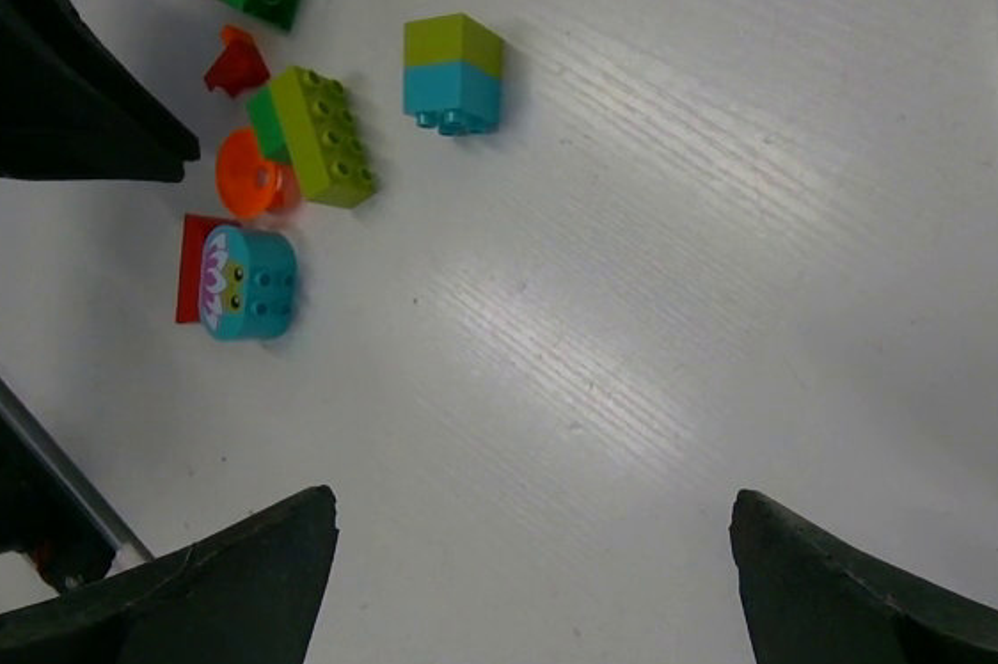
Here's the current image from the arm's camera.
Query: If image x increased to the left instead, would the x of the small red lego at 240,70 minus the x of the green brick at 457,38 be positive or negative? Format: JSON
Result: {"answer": "positive"}
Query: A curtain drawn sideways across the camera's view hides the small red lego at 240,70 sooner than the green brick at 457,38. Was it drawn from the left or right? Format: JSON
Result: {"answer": "left"}
